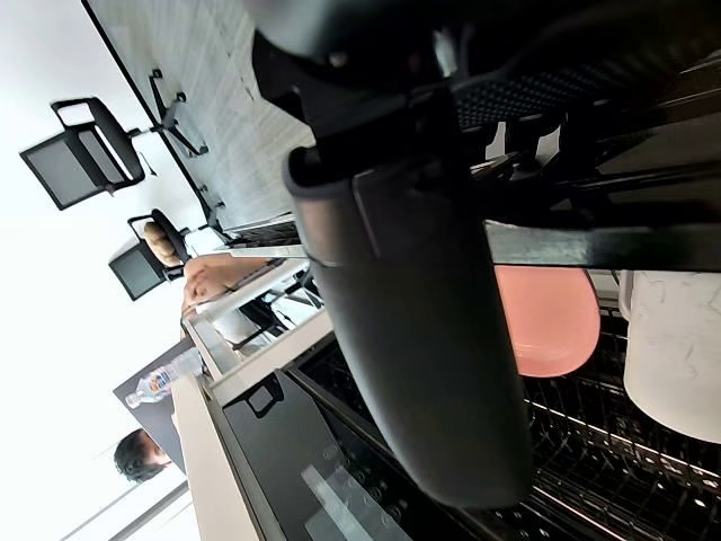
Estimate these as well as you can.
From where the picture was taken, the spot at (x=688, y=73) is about 3 in away.
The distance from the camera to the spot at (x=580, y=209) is 3 in.
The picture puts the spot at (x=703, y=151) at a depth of 3 in.
